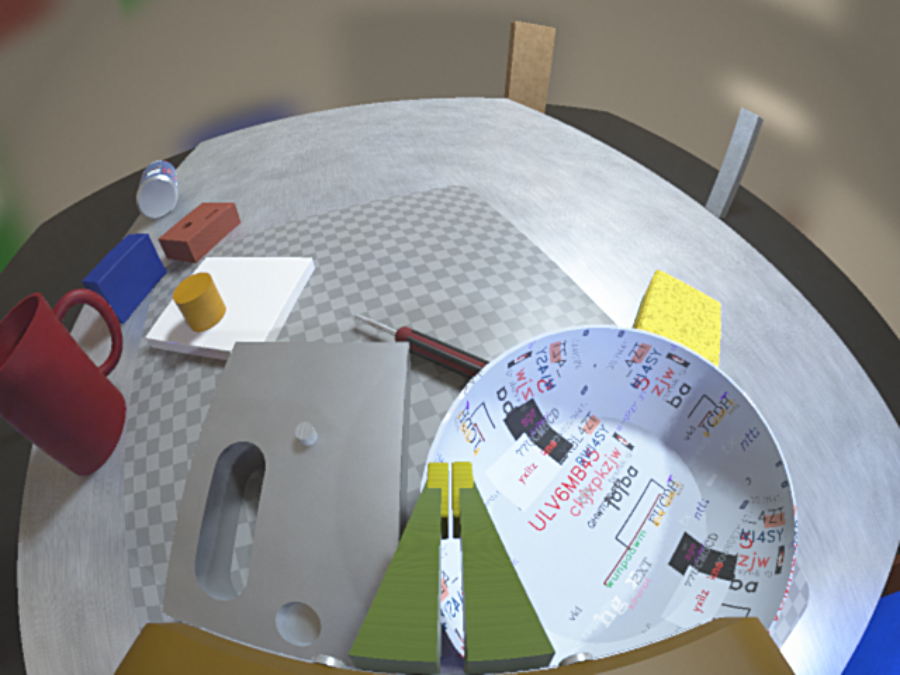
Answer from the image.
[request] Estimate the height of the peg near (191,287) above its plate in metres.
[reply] 0.029m.
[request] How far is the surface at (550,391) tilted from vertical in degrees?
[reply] 46°.
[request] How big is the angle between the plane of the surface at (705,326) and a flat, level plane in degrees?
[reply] 0°.
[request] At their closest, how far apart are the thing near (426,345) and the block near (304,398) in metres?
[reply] 0.012m.
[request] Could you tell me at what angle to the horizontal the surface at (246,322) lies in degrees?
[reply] 0°.
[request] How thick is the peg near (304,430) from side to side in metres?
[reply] 0.009m.
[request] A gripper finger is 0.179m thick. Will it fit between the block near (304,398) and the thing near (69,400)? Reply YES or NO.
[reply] NO.
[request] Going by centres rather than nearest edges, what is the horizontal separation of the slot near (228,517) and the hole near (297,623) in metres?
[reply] 0.054m.
